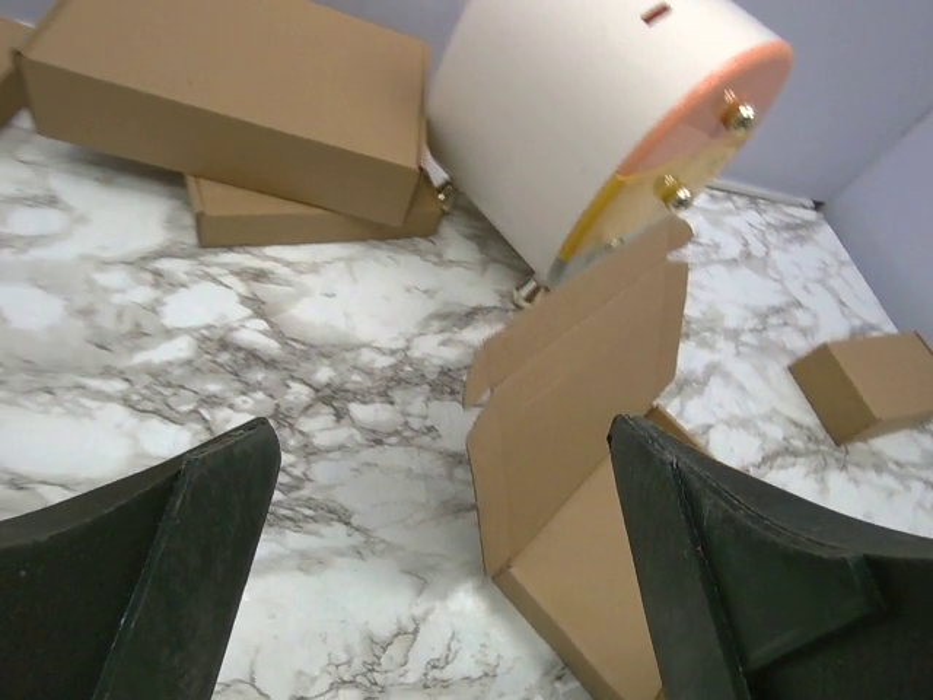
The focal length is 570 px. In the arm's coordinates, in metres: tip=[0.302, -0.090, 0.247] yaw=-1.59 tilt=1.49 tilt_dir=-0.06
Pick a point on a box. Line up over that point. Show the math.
Box: pixel (280, 98)
Spot straight below the gripper: (314, 607)
Error right in the image: about -0.083 m
Error up in the image: about 0.317 m
Image right, in the arm's axes = (cos(yaw), sin(yaw)) = (cos(-1.59), sin(-1.59)) = (-0.019, -1.000)
Image up, in the arm's axes = (-sin(yaw), cos(yaw)) = (1.000, -0.019)
Move = error right * image right + error up * image up = -0.083 * (-0.019, -1.000) + 0.317 * (1.000, -0.019) = (0.319, 0.077) m
Goal = tip + move = (0.302, -0.090) + (0.319, 0.077) = (0.621, -0.013) m
Length of the move = sqrt(0.319^2 + 0.077^2) = 0.328 m
Already lined up (within 0.02 m)? 0.328 >= 0.02, so no
